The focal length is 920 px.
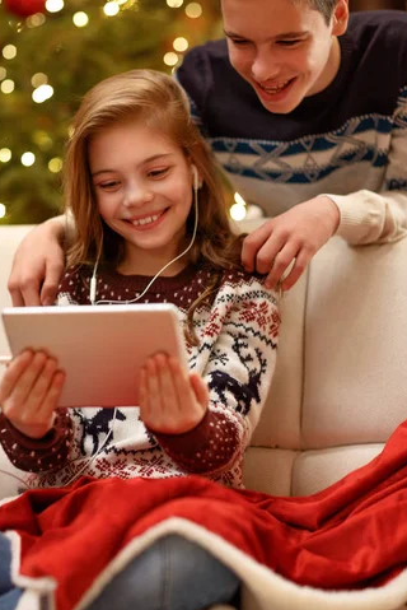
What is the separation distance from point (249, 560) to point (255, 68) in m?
0.83

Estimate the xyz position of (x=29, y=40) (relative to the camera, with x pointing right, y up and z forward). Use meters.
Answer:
(-0.52, 0.79, 2.72)

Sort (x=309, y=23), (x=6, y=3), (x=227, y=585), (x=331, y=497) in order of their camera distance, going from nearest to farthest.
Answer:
1. (x=227, y=585)
2. (x=331, y=497)
3. (x=309, y=23)
4. (x=6, y=3)

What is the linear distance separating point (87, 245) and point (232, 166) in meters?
0.34

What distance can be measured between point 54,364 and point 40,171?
165cm

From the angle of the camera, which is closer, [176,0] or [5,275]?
[5,275]

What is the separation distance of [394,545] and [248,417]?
14.2 inches

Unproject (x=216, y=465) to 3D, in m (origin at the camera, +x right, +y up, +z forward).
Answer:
(0.02, -0.23, 1.31)

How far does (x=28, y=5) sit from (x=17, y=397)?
1688 millimetres

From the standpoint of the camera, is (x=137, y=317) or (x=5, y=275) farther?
(x=5, y=275)

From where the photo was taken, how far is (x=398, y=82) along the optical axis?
1.64 meters

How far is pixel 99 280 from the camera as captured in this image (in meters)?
1.60

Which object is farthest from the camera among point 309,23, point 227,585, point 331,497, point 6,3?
point 6,3

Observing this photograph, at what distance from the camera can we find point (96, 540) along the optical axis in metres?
1.03

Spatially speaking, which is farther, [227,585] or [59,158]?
[59,158]

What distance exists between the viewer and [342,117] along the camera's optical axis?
1685 mm

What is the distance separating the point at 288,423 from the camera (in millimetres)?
1587

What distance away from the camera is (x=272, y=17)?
4.81 feet

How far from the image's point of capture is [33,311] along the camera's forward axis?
1109mm

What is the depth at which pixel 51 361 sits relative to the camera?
1.18 metres

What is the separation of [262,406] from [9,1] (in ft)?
5.29

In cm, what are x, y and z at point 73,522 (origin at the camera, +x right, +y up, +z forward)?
(-16, -27, 115)

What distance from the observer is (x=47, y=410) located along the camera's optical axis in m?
1.22
